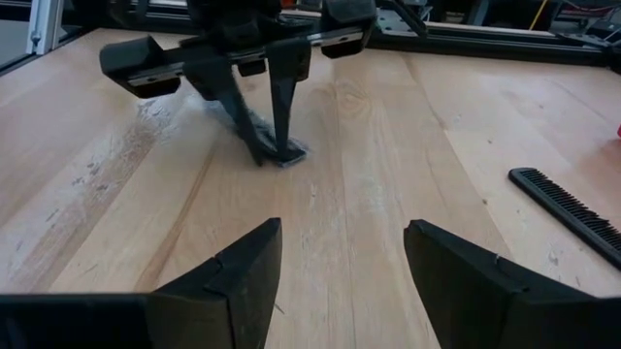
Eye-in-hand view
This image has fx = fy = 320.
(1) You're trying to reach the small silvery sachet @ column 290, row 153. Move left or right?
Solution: left
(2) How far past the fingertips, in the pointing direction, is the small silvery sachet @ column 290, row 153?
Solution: about 132 mm
